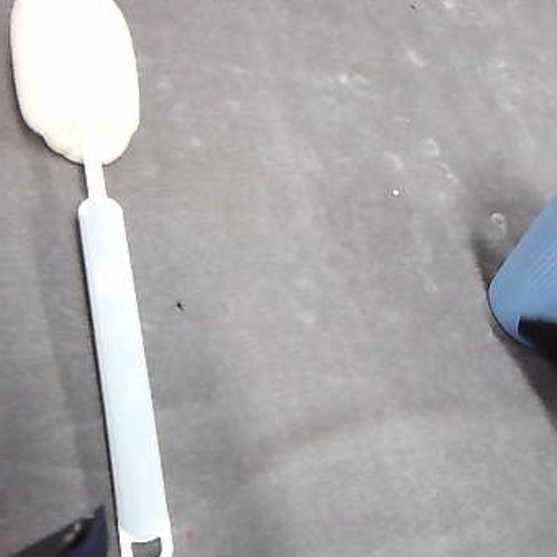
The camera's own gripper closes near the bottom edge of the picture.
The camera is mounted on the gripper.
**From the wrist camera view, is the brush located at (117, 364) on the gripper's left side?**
Yes

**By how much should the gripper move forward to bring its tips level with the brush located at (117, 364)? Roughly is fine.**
7 inches

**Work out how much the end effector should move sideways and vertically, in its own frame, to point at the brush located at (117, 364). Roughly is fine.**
Left 4 inches, down 1 inch

